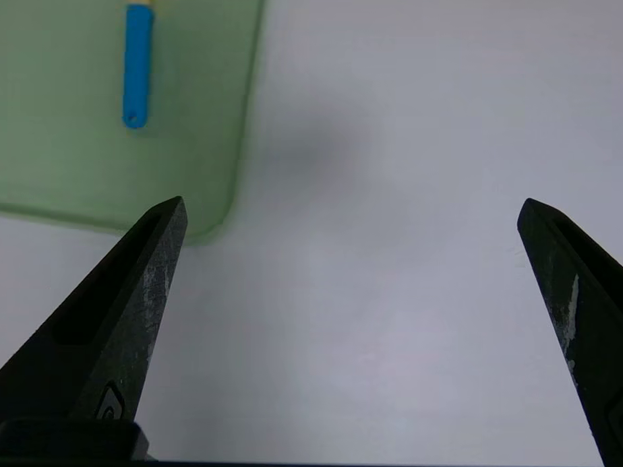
From where this photo was taken, how far away is the point at column 68, row 147 (centimetres)? Roughly is fine. Say it as you would aloud.
twenty-eight centimetres
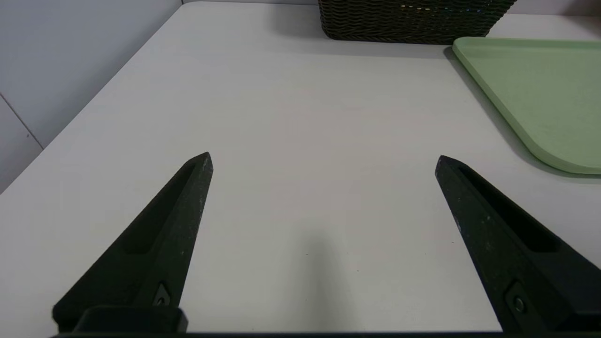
From where this photo was taken, how far away is the point at column 428, row 277 (centimetres)? Roughly is fine. Say it as you would aloud.
eighteen centimetres
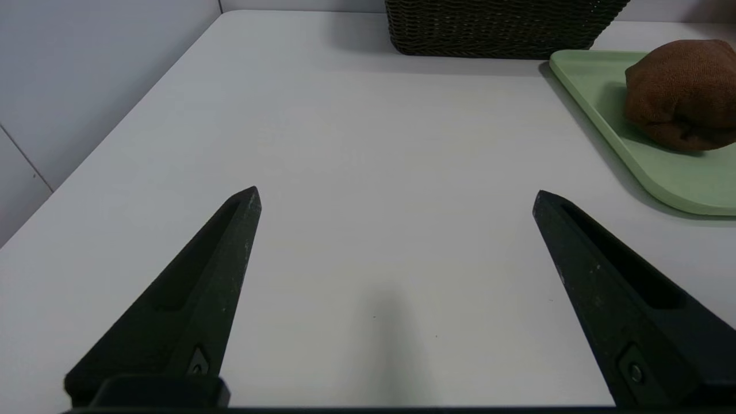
From where this photo was taken, how far away is the point at column 35, row 264 (centimetres)? Roughly is fine. Say it as you would aloud.
twenty-one centimetres
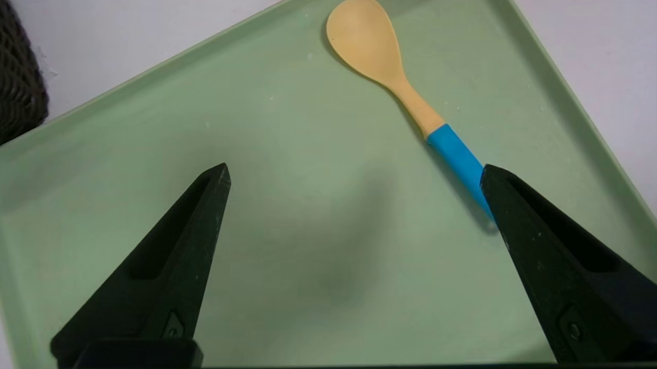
From where this photo was taken, how far away is the point at column 379, row 314 (centimetres)? Roughly is fine. Say it as you would aloud.
twenty centimetres
